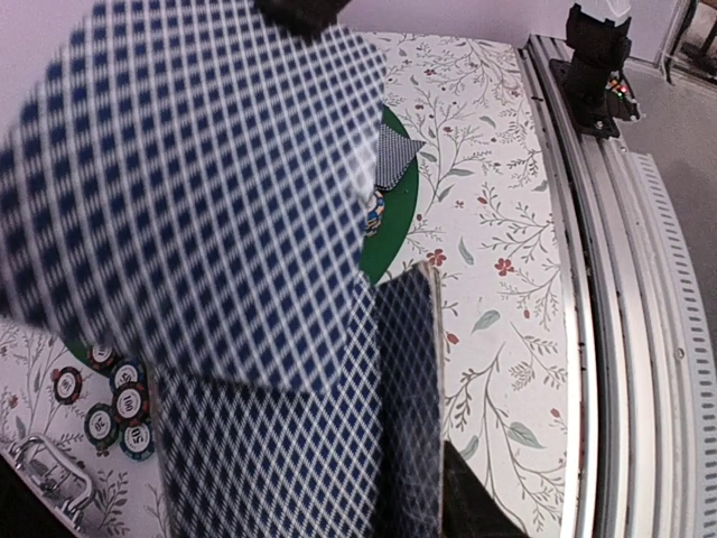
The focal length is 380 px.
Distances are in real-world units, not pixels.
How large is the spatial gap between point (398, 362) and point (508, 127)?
441 millimetres

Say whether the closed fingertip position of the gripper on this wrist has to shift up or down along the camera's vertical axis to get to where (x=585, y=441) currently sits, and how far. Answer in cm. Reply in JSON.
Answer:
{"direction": "down", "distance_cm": 9.3}

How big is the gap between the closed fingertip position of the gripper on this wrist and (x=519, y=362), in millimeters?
229

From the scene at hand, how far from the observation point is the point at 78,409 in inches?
10.89

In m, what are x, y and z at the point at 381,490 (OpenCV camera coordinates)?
(0.006, 0.049, 0.073)

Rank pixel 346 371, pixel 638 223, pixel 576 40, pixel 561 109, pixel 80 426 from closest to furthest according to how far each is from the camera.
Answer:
pixel 346 371 < pixel 80 426 < pixel 638 223 < pixel 576 40 < pixel 561 109

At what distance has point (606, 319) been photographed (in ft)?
0.969

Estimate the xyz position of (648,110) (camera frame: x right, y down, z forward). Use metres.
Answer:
(0.467, -0.246, 0.453)

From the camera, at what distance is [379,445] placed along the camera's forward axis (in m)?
0.076

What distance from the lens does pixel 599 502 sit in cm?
21.7

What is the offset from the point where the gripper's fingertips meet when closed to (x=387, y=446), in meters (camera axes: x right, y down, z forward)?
(0.007, -0.012, -0.016)

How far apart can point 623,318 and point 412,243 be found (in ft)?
0.700

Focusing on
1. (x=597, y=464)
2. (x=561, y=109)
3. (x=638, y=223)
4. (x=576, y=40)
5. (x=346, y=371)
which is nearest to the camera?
(x=346, y=371)

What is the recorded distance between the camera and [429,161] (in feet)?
1.327

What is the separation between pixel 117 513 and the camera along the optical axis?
0.227m

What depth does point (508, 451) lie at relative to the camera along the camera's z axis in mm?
244

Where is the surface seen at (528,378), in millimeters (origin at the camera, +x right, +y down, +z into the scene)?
(136, 90, 272)

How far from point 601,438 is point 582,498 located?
5.4 cm

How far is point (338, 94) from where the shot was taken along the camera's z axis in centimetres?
7.1

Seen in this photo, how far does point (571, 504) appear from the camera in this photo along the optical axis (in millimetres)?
214

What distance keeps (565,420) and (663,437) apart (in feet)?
0.334

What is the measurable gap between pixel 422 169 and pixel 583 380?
0.266m

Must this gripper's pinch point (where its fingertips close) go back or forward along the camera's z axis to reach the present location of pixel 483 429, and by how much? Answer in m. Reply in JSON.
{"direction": "forward", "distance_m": 0.161}

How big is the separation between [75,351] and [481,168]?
1.543 ft

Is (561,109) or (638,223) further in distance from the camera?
(561,109)

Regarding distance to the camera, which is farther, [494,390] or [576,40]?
[576,40]
